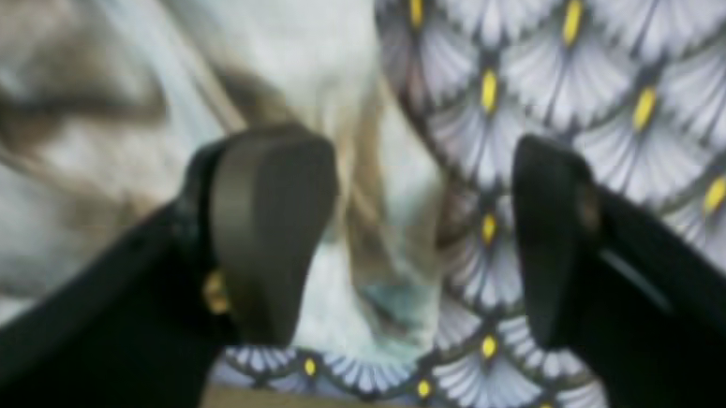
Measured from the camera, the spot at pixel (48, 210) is 165 mm away.
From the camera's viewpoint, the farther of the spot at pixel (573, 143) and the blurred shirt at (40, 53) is the blurred shirt at (40, 53).
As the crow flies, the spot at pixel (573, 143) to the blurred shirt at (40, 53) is 154 mm.
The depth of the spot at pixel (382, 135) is 145 mm.
